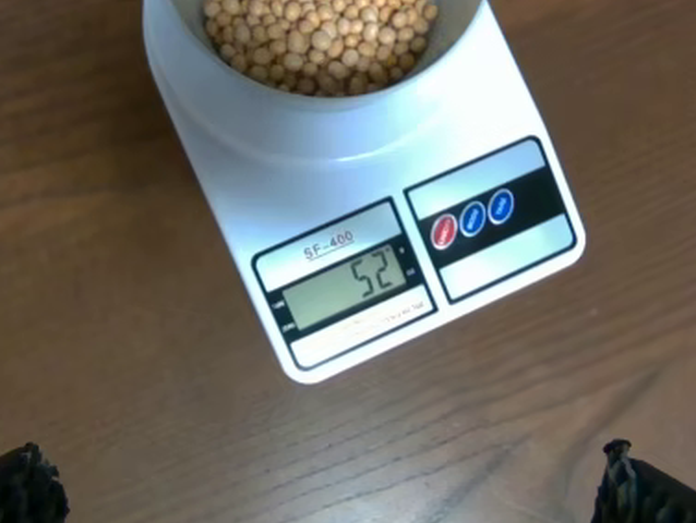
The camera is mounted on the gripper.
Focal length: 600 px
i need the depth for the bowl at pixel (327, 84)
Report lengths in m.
0.232 metres
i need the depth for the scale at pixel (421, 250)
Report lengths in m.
0.267 metres
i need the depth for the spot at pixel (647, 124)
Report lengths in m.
0.305 metres
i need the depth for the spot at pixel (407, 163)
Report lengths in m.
0.265 metres
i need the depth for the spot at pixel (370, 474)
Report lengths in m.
0.273 metres
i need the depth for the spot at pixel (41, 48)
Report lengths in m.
0.275 metres
